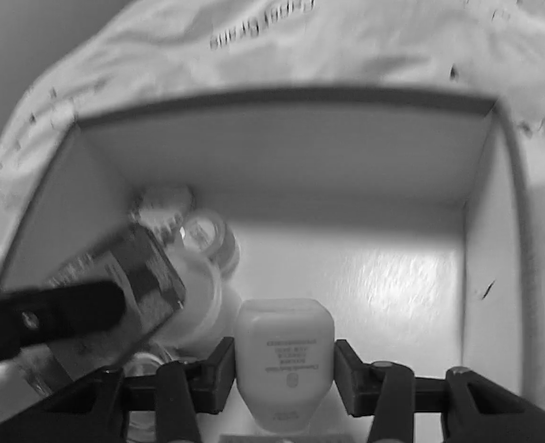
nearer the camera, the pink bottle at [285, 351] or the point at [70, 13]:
pink bottle at [285, 351]
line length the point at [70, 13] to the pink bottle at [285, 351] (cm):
181.9
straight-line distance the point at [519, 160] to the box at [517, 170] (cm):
0.5
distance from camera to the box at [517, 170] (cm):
13.9
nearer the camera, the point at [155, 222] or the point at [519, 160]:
point at [519, 160]
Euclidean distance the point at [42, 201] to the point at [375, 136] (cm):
23.5
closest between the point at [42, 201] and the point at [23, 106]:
point at [42, 201]
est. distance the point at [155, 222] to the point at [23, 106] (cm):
51.5
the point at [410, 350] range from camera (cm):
21.1
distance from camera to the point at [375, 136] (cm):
20.8
